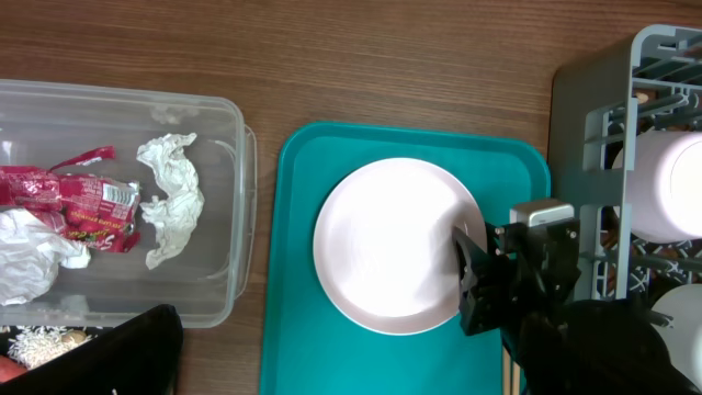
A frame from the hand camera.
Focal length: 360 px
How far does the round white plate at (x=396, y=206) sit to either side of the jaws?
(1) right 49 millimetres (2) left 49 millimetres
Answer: 1
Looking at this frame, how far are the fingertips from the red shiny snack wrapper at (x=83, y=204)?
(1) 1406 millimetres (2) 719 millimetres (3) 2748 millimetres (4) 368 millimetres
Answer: 4
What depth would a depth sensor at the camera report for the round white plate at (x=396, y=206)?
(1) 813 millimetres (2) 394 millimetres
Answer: 2
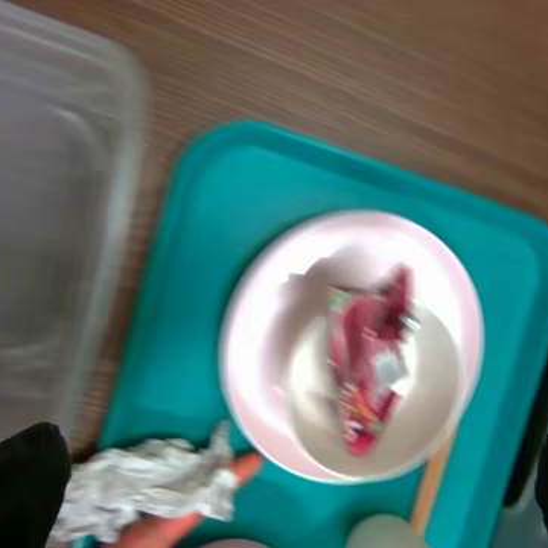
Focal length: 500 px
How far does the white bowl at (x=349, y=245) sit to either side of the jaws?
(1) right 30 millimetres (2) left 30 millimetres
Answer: 1
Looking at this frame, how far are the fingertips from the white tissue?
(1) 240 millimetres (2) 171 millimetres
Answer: 1
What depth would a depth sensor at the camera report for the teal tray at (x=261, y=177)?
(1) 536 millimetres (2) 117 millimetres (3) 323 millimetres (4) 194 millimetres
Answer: 3
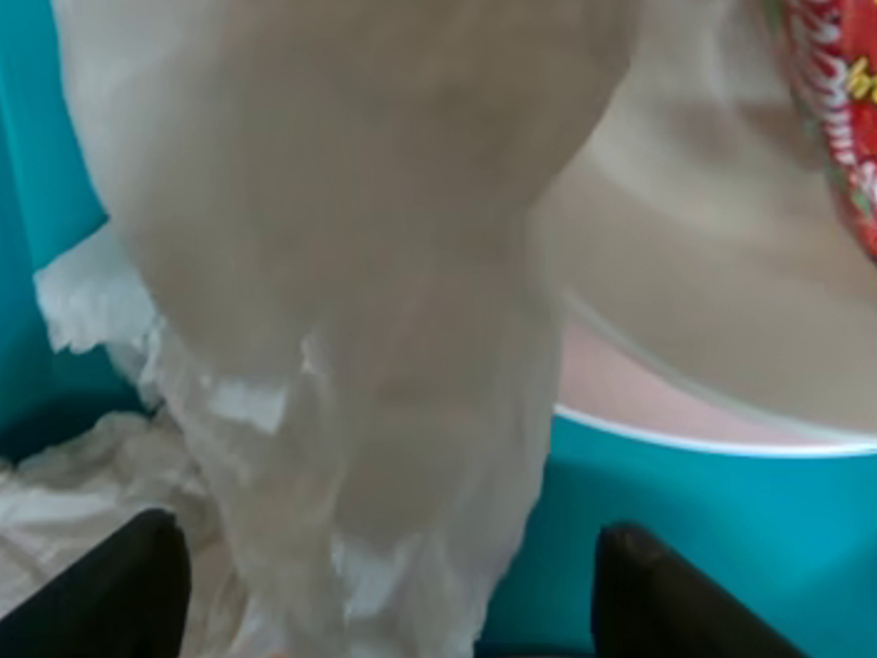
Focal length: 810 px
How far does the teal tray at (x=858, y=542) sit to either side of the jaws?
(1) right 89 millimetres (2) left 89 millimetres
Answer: 1
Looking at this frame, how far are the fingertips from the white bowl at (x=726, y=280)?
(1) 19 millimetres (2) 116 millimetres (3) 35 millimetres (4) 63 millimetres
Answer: 4
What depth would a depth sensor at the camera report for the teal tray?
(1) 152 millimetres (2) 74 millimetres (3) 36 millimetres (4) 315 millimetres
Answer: 1
